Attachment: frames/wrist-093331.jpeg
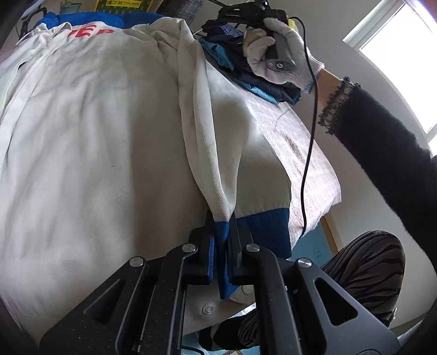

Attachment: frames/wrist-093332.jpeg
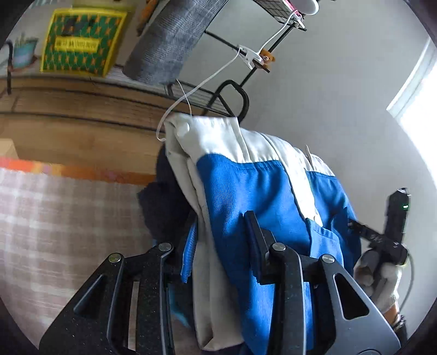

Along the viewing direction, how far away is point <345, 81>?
626 mm
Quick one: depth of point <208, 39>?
752 mm
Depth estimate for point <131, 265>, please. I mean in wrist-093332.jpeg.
64 mm
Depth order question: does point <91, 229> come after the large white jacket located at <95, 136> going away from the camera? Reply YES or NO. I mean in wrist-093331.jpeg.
NO
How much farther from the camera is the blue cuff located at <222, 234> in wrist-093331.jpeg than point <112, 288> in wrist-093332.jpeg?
58 mm
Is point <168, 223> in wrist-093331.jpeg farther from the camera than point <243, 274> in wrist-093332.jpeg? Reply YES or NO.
YES
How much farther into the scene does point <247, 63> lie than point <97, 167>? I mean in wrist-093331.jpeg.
207 mm
